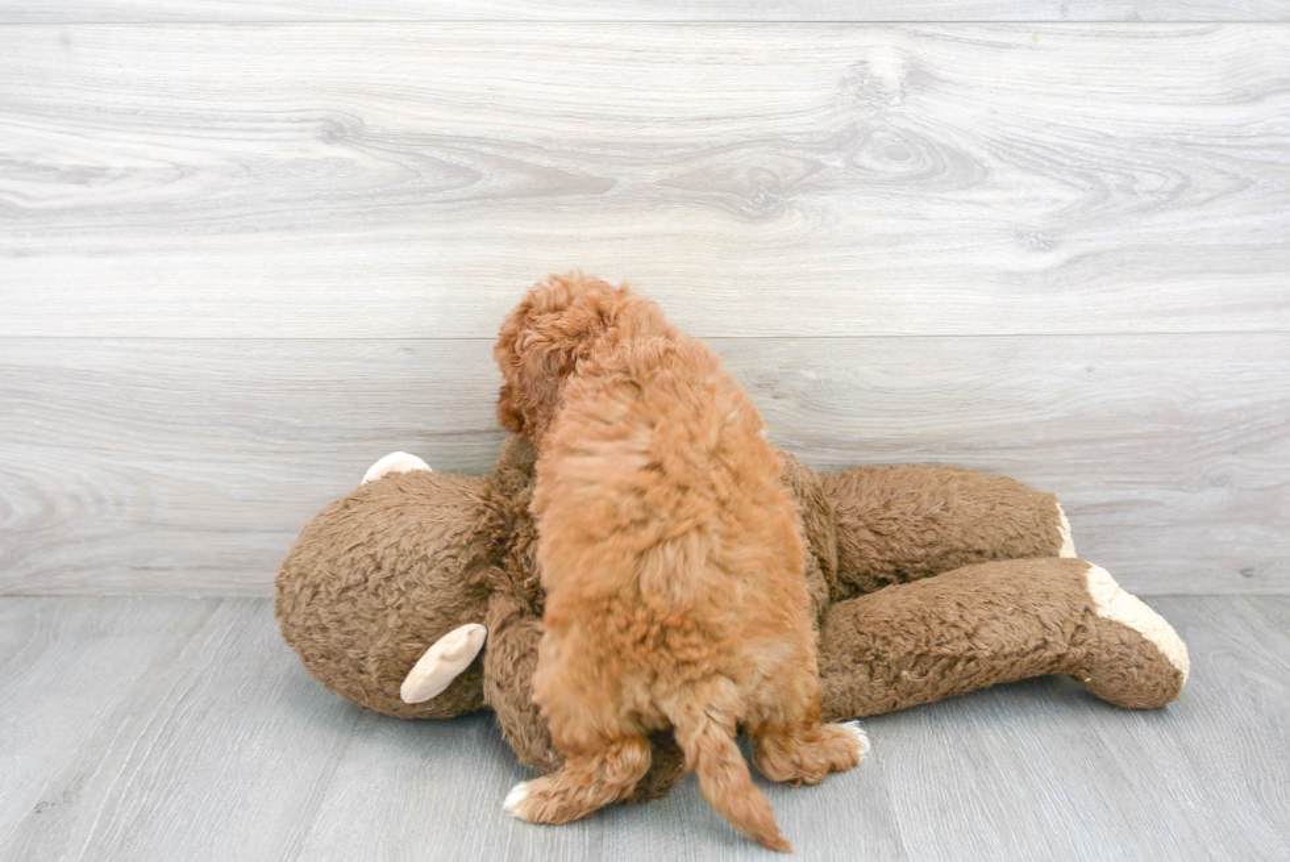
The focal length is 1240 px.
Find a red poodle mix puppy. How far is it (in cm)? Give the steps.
Position in the image: (660, 562)
Endpoints: (585, 278), (747, 835)
Size in pixels = √((747 - 585)² + (835 - 278)²) = 580 px
Real size ≈ 31.2 cm
Distance = focal length × real size / size in pixels = 1240 × 31.2 / 580 = 66.7 cm
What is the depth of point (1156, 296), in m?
0.872
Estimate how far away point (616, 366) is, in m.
0.687
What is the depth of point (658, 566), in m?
0.650
